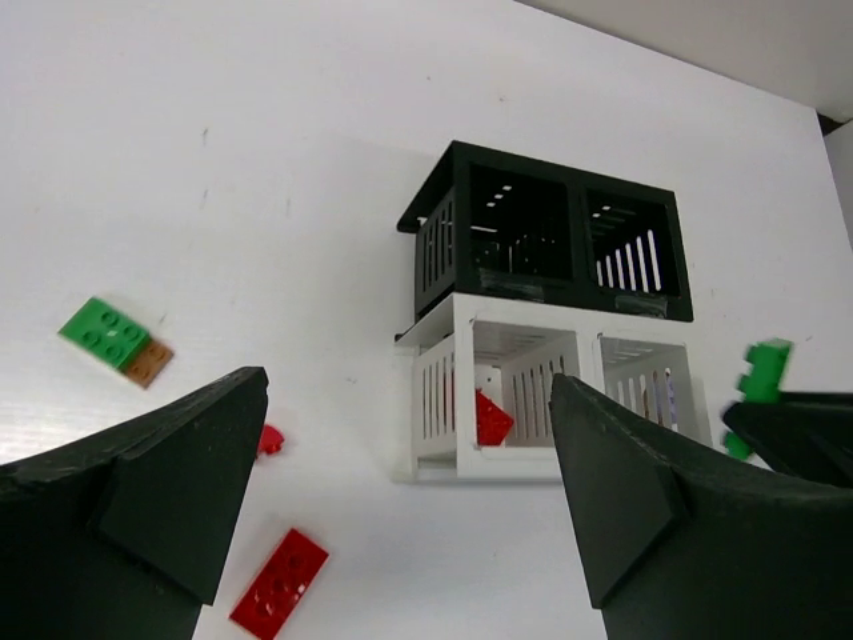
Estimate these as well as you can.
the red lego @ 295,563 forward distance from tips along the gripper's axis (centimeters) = 1.3
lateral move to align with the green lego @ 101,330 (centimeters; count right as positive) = -20.2
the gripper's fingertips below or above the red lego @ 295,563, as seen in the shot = above
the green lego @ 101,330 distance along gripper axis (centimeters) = 12.4
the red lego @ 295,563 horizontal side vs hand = left
